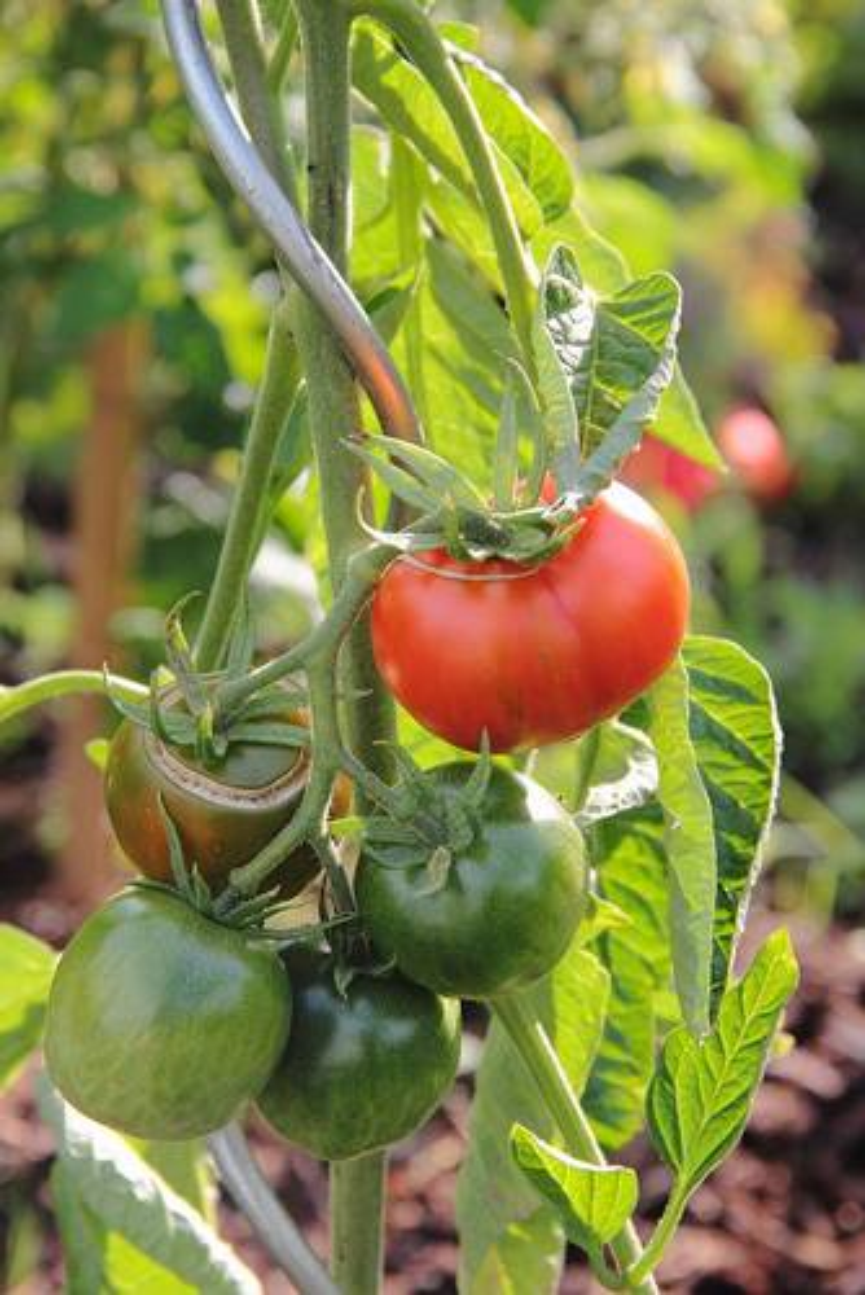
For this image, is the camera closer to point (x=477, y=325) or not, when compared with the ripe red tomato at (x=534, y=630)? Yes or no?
No.
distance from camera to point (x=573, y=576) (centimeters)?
Around 70.5 centimeters.
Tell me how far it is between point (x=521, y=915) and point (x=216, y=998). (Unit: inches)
Around 2.8 inches.
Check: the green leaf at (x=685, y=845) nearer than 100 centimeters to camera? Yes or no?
Yes.
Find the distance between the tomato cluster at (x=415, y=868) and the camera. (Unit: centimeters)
Around 72.2 centimeters.
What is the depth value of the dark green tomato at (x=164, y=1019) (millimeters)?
Around 709 millimeters.
